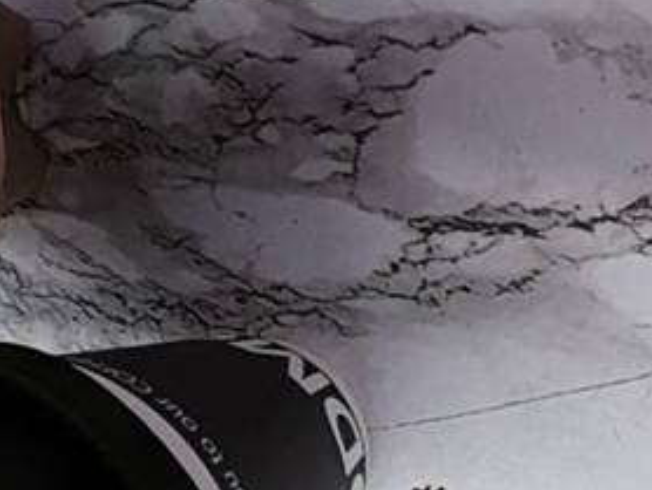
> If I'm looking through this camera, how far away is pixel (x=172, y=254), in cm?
~23.1 centimeters
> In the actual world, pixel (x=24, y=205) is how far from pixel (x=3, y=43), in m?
~0.054 meters
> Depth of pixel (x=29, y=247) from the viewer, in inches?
~9.9 inches
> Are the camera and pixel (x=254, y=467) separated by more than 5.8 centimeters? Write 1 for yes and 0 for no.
1
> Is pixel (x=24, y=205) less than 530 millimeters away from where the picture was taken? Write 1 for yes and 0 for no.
1
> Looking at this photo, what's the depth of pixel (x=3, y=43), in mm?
~225 millimeters
